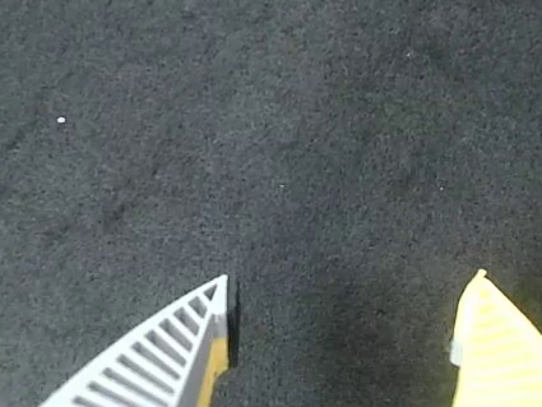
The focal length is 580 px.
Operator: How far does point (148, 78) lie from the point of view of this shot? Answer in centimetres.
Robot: ~17.4 cm.
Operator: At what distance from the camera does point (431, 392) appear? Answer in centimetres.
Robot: ~15.6 cm.
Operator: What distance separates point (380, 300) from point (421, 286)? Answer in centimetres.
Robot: ~1.2 cm.
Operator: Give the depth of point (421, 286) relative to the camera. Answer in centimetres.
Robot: ~16.0 cm.
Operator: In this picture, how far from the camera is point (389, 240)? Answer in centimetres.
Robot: ~16.3 cm.
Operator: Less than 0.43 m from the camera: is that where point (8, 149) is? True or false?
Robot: True.
